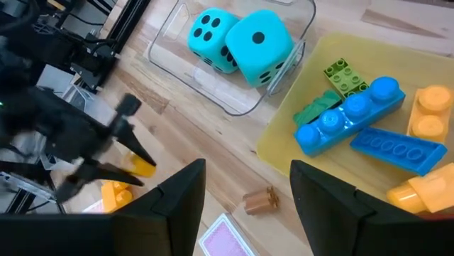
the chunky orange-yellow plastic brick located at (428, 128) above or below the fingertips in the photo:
above
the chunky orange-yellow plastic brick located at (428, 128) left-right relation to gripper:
right
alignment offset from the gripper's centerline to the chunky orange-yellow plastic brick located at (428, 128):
right by 7.2 inches, down by 0.8 inches
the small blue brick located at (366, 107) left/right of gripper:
right
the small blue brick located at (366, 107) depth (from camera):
10.0 inches
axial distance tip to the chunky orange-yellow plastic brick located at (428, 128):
4.4 inches
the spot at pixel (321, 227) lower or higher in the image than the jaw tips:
lower
